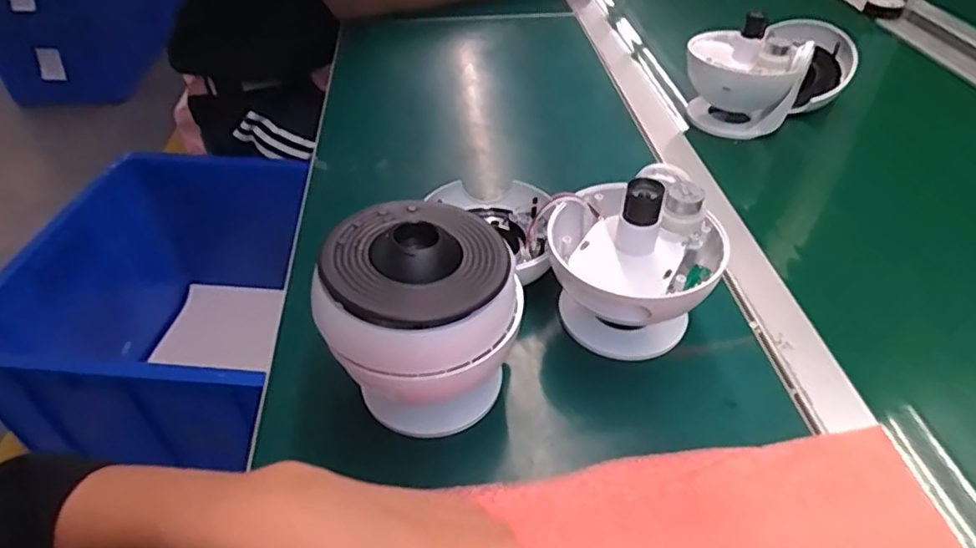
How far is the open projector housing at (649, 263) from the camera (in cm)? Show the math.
Edge pixels: (648, 165), (647, 360)
Real span ≈ 13.7 cm
Apparent span = √((648 - 647)² + (360 - 165)²) = 195 px
Focal length ≈ 620 px
Distance = focal length · real span / apparent span = 620 · 13.7 / 195 = 43.6 cm
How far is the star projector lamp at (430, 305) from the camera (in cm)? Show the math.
Edge pixels: (416, 200), (416, 438)
Real span ≈ 14.5 cm
Apparent span = 438 - 200 = 238 px
Distance = focal length · real span / apparent span = 620 · 14.5 / 238 = 37.8 cm
